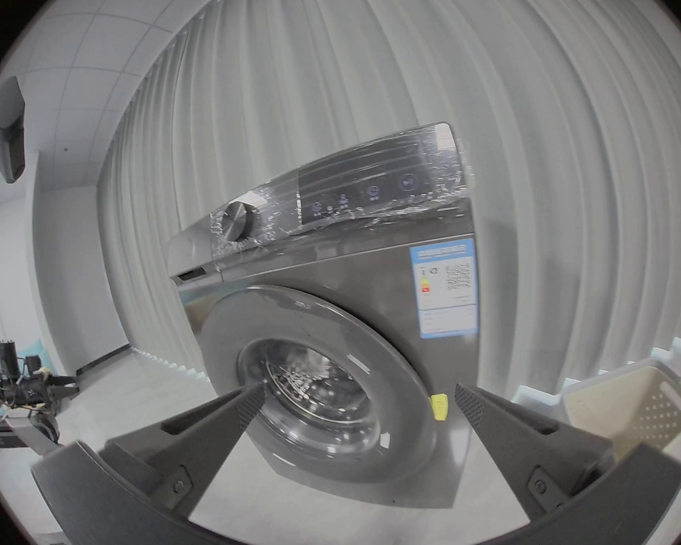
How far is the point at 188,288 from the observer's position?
15.33 inches

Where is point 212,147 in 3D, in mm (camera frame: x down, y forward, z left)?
(-584, 791, 603)

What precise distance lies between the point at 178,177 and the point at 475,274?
1.381 meters

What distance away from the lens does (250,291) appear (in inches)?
12.22

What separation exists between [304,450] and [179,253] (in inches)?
20.98

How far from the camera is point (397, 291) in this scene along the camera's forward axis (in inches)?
8.84

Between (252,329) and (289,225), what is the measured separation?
203mm

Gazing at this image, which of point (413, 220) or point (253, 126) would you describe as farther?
point (253, 126)

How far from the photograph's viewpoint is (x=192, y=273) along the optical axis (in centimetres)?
36.8

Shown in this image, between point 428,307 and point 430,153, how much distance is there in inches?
6.50

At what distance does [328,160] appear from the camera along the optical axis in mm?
227

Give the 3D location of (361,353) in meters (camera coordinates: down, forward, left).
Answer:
(0.110, 0.267, -0.027)

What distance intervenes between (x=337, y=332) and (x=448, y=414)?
206 millimetres

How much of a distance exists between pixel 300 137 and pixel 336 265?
66.6 cm

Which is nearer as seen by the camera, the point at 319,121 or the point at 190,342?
the point at 319,121

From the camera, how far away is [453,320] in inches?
8.16

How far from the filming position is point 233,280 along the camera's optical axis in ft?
1.042

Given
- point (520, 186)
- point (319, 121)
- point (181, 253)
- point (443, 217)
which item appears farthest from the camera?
point (319, 121)

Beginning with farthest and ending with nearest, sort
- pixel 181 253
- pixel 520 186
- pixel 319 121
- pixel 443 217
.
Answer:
pixel 319 121, pixel 520 186, pixel 181 253, pixel 443 217

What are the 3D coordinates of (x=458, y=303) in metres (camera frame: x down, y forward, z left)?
(0.034, 0.202, -0.129)

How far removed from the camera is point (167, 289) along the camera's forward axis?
1.235 m

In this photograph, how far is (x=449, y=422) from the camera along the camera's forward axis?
236 mm

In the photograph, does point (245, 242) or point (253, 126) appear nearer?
point (245, 242)
